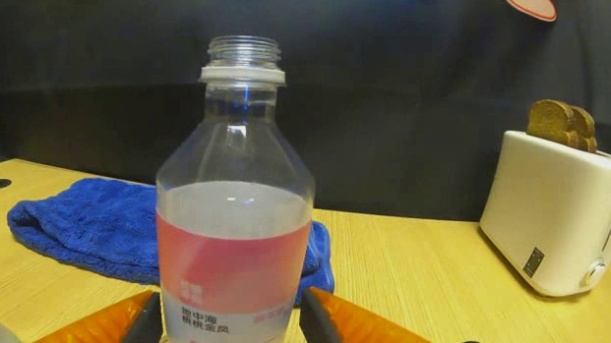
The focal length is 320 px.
[request] Assess if point (411, 234) is at a larger distance from the camera than point (147, 325). Yes or no?
[reply] Yes
[request] how far point (377, 170) from point (270, 181)
(in inches)
[reply] Approx. 14.0 inches
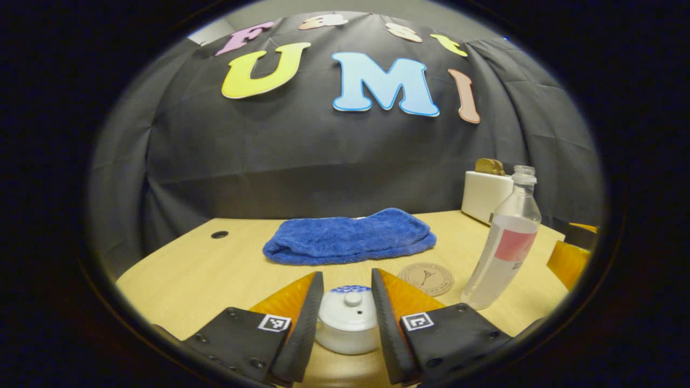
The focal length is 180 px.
[request] Assess if point (232, 175) is at a larger distance from the camera than point (486, 180). Yes or no?
[reply] Yes
[request] how far point (486, 180) from point (236, 155)
(in inches)
[reply] Approx. 30.9 inches
